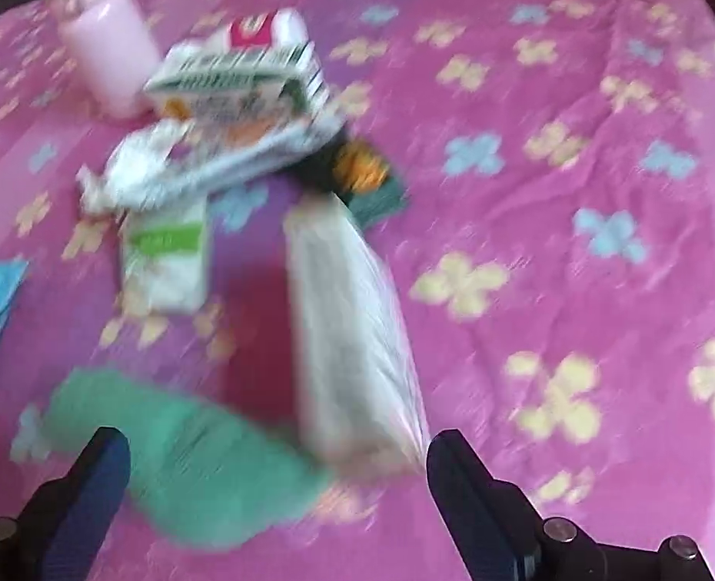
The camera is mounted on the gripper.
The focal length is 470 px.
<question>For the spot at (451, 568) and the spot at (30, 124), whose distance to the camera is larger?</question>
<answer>the spot at (30, 124)</answer>
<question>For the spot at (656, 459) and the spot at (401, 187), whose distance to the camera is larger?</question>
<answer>the spot at (401, 187)</answer>
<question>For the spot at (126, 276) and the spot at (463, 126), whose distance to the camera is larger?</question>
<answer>the spot at (463, 126)</answer>
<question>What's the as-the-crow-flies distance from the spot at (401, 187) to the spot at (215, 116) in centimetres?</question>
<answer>approx 15.4 centimetres</answer>
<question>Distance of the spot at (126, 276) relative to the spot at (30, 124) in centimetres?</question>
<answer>32.1 centimetres</answer>
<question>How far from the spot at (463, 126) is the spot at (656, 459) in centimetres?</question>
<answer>Around 22.1 centimetres, point to point.</answer>
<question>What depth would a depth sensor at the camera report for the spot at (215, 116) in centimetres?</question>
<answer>Approximately 30.3 centimetres.</answer>
